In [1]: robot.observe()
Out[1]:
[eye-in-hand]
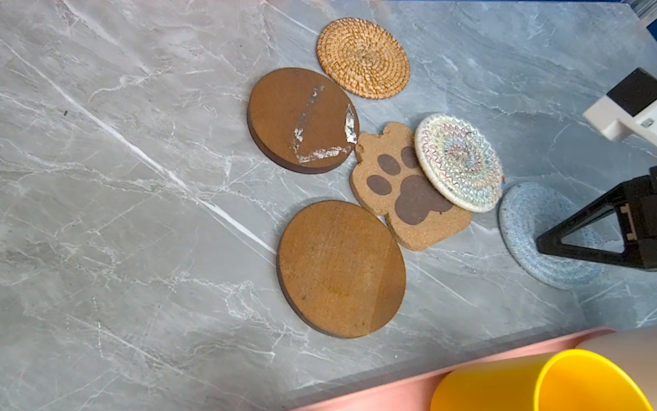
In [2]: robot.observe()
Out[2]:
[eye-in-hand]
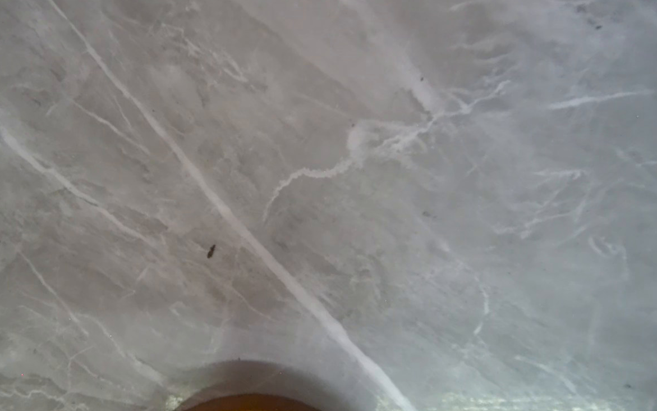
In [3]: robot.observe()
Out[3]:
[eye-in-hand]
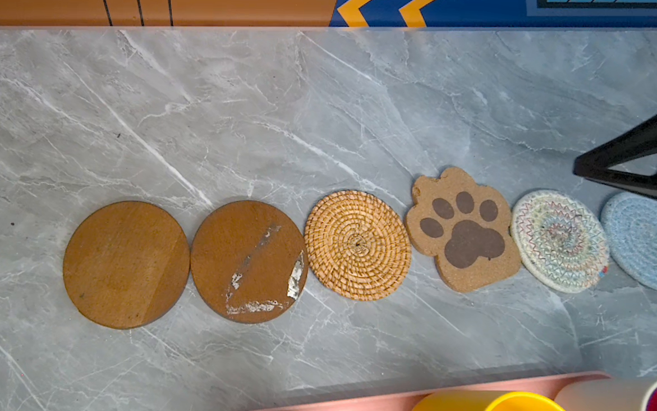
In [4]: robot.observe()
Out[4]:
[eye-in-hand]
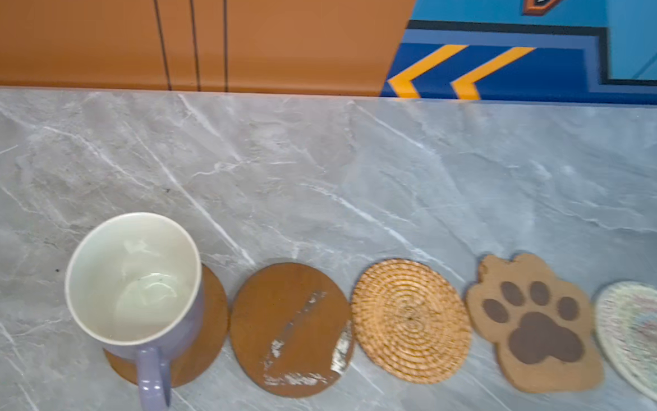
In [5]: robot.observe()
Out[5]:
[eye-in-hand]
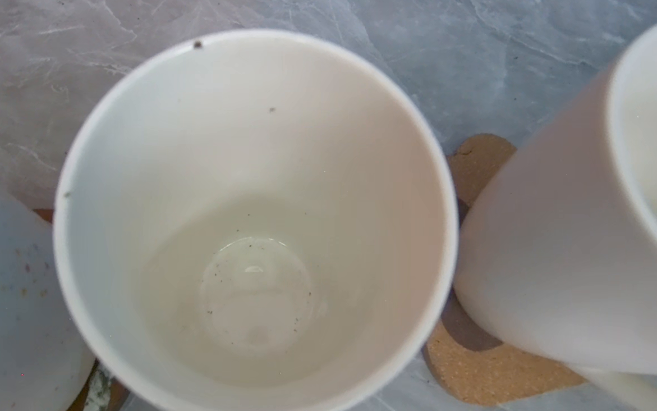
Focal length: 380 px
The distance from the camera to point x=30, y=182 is 177 mm.
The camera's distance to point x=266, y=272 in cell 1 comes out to 296 mm.
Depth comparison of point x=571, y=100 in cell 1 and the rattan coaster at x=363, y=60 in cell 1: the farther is point x=571, y=100 in cell 1.
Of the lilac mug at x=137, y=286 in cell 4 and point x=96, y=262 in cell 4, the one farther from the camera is the lilac mug at x=137, y=286 in cell 4.
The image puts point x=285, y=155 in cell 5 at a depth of 118 mm.
